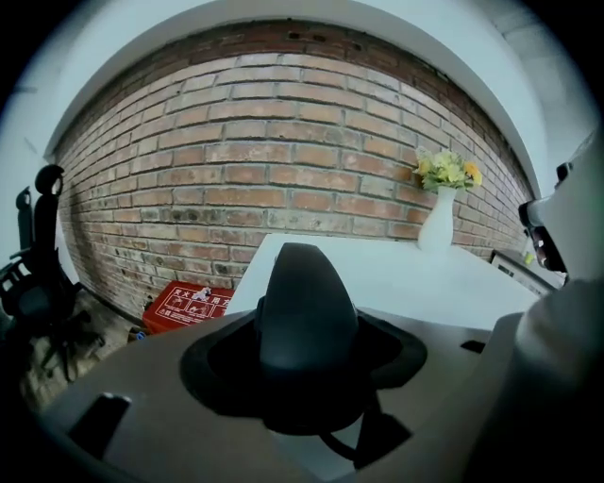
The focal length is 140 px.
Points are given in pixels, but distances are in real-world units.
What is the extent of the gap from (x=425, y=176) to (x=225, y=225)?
57.2 cm

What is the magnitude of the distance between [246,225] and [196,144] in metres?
0.27

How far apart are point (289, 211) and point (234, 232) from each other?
0.17m

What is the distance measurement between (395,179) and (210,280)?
668 millimetres

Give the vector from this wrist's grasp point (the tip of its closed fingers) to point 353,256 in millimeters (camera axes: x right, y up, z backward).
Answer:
(102, 20, -191)

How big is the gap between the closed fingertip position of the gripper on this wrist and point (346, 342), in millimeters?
41

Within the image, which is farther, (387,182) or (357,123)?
(387,182)

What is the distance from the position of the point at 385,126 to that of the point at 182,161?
1.866 ft

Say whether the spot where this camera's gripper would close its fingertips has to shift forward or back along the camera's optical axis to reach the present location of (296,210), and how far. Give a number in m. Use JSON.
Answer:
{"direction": "forward", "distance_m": 0.258}

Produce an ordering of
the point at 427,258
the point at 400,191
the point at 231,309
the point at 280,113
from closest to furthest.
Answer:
the point at 231,309 < the point at 280,113 < the point at 427,258 < the point at 400,191

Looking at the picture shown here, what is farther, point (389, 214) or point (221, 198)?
point (389, 214)

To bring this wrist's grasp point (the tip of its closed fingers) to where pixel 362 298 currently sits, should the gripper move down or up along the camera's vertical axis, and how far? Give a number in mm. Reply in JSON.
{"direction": "down", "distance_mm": 25}

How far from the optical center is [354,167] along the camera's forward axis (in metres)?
0.34

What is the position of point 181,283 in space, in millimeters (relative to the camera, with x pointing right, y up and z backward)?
(-435, -153, -408)

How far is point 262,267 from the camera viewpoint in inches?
8.96

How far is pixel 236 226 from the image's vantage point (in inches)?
14.68

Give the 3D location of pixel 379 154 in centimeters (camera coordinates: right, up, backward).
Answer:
(20.8, 23.6, -32.5)

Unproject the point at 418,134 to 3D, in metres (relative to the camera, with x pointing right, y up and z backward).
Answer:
(0.351, 0.326, -0.301)

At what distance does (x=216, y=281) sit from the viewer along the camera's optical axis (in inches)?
17.05

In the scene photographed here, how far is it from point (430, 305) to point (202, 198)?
1.788 ft

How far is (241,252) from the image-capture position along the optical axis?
1.309 ft

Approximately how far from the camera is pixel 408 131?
11.80 inches

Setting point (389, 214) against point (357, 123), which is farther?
point (389, 214)

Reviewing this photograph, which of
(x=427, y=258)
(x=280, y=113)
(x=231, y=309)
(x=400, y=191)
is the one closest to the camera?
(x=231, y=309)

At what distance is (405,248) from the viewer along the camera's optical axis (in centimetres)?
36.8

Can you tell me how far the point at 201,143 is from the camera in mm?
285

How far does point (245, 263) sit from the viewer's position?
0.41m
